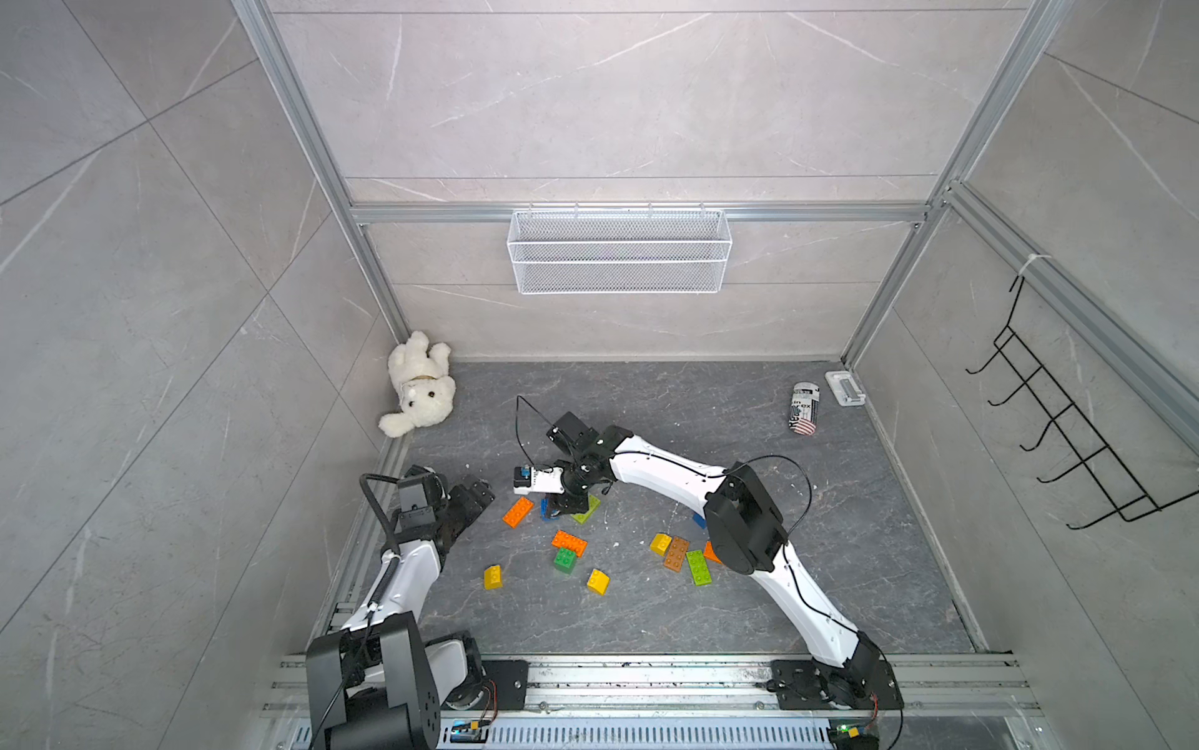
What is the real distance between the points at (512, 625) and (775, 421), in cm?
73.7
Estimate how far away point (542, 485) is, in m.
0.832
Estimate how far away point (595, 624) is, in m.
0.817
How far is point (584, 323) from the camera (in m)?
1.184
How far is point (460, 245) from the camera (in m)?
1.016
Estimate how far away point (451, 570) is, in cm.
88.1
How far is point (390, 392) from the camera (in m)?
1.128
